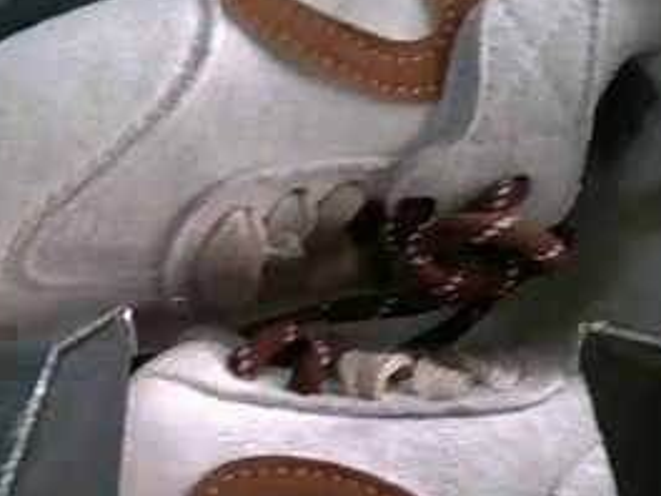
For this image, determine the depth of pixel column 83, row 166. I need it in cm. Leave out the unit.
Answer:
14.5
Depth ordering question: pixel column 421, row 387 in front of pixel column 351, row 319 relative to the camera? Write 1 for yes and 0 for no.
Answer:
1
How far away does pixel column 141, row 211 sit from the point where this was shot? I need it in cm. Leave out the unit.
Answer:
15.0
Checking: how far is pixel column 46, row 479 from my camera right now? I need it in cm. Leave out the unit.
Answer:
7.1
